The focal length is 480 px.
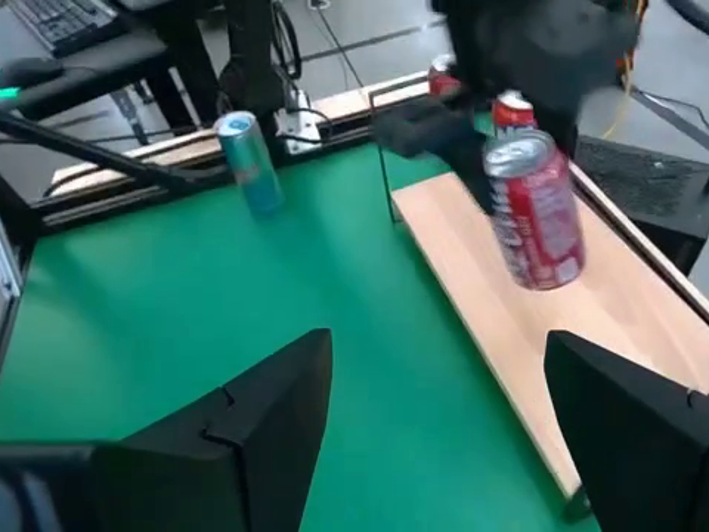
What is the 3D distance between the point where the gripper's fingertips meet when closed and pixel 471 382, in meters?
0.387

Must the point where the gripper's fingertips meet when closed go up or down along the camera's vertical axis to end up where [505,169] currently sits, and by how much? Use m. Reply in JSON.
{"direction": "up", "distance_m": 0.089}

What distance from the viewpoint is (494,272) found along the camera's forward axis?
496 millimetres

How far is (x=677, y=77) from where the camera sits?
2.240 metres

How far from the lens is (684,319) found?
417 mm

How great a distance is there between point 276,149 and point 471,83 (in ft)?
1.609

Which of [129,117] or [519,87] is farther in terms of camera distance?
[129,117]

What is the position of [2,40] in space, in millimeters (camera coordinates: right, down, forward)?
(-769, -494, 1123)

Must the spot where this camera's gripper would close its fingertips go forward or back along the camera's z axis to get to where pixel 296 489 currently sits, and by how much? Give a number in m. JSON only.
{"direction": "back", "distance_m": 0.020}

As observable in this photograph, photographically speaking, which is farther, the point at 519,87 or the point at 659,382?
the point at 519,87

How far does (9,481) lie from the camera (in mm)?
36

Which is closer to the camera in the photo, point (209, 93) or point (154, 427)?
point (154, 427)

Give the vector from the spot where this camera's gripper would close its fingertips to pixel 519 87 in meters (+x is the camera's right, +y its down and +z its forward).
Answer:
(0.081, -0.130, 0.181)

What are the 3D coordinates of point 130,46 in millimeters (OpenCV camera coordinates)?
(-462, -456, 1039)

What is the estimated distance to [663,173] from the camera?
0.980 meters

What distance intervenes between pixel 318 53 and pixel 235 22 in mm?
2620

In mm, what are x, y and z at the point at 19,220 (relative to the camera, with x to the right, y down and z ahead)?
(-471, -63, 718)

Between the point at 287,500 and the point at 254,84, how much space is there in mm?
658

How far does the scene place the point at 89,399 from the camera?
1.758ft

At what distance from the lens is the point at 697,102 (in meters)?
2.079

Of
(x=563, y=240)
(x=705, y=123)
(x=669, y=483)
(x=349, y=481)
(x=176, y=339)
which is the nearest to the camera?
(x=669, y=483)

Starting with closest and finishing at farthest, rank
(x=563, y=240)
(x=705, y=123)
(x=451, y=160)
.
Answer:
(x=451, y=160) → (x=563, y=240) → (x=705, y=123)

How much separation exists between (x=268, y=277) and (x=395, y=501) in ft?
1.025

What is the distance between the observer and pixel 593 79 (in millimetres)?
263

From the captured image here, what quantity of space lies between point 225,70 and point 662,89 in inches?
92.32

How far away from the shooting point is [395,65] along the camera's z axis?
2793 millimetres

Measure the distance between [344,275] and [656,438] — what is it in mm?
530
